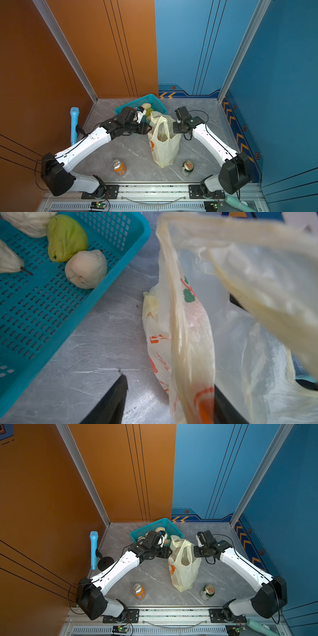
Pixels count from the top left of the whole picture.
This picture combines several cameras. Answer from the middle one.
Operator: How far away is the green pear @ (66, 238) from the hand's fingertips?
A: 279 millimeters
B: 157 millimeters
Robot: A
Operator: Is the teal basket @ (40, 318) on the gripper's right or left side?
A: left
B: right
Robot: A
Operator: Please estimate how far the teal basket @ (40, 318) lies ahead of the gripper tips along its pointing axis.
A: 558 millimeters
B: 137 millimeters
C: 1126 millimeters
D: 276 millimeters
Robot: B
